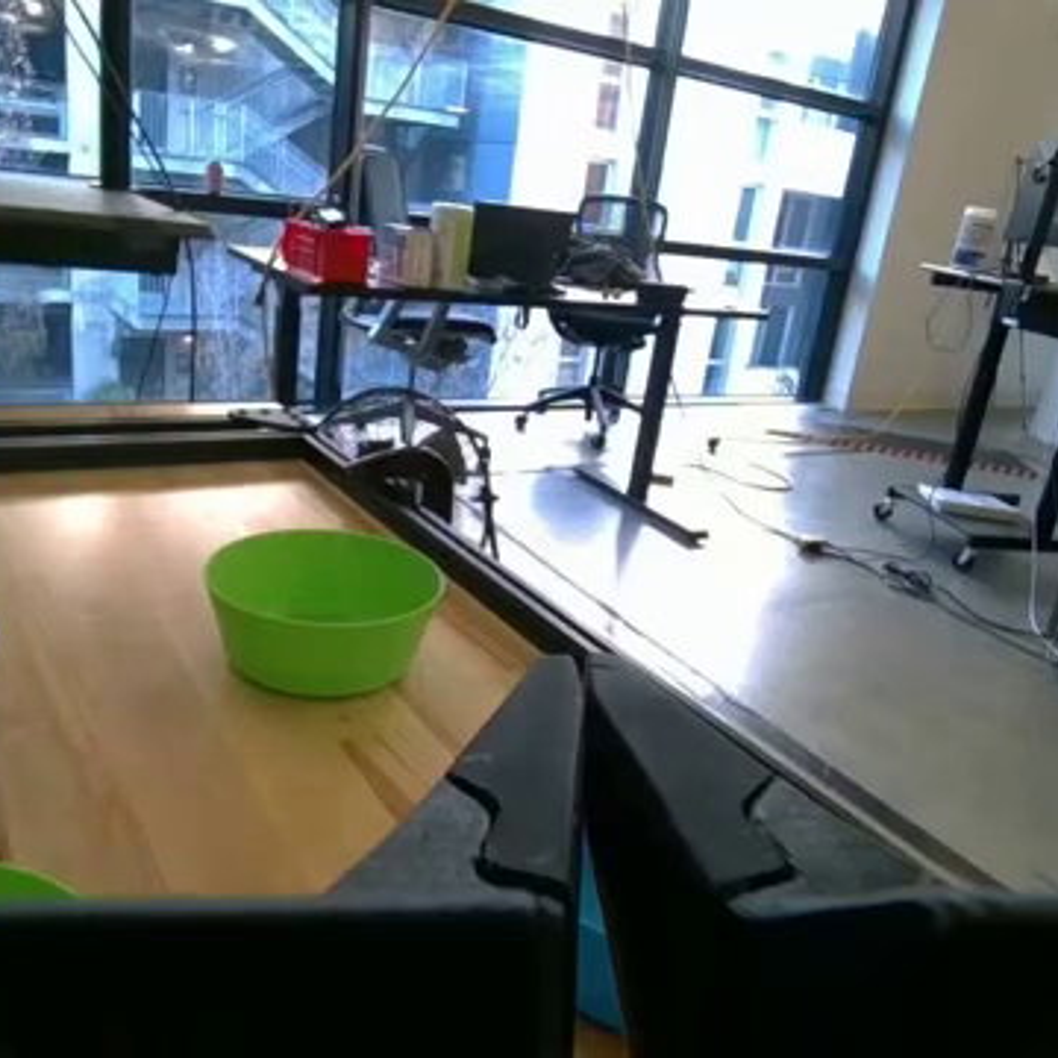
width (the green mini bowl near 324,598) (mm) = 102
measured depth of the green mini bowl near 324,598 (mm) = 527
